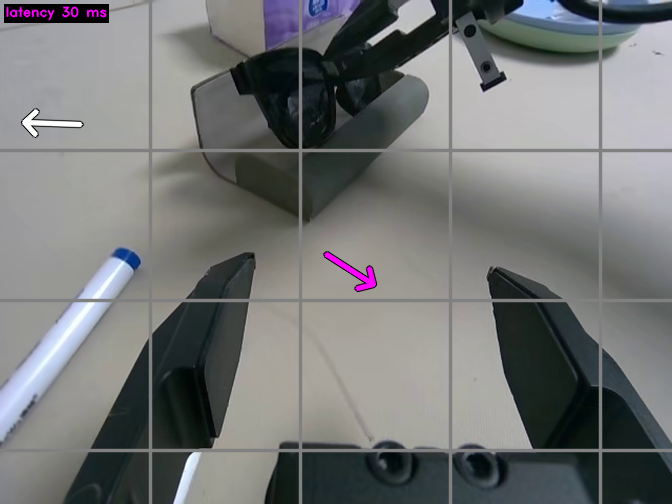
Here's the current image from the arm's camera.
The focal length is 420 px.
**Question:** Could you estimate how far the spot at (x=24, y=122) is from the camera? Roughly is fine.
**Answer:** 296 millimeters

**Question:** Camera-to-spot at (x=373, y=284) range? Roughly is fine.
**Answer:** 219 millimeters

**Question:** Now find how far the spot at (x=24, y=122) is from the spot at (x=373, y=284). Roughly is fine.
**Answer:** 279 millimeters

